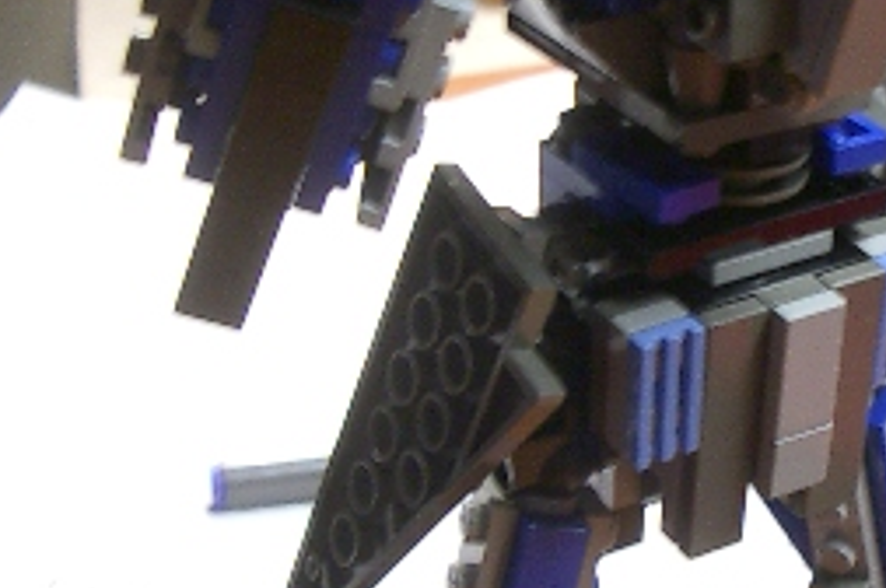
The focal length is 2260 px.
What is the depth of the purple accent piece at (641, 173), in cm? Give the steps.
Endpoints: (540, 155), (721, 189)
Physical span ≈ 2.0 cm
Span in the image = √((721 - 540)² + (189 - 155)²) = 184 px
Distance from the camera = focal length × physical span / span in the image = 2260 × 2.0 / 184 = 24.6 cm
